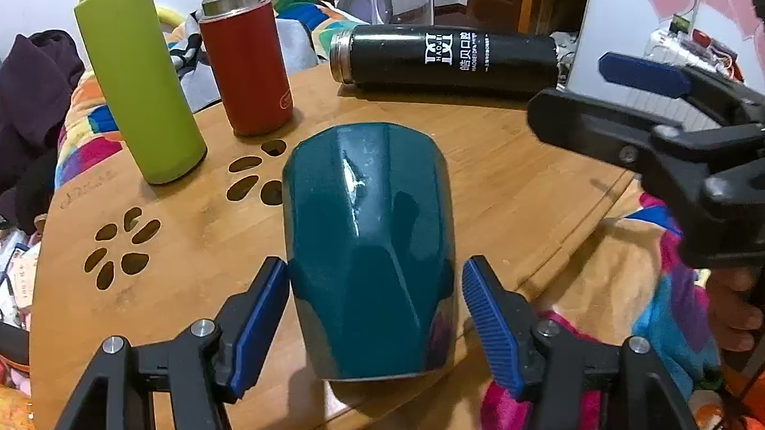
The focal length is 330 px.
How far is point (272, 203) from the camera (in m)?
0.211
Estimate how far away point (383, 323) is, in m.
0.090
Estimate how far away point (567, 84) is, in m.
1.360
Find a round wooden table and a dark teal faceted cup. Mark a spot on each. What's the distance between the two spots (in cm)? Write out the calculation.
Round wooden table: pixel (513, 175), depth ≈ 21.7 cm
Dark teal faceted cup: pixel (373, 256), depth ≈ 9.6 cm
Difference across the image ≈ 9.8 cm
Depth difference = 21.7 - 9.6 = 12.1 cm
Straight-line distance = √(difference across the image² + depth difference²) = √(9.8² + 12.1²) = 15.6 cm
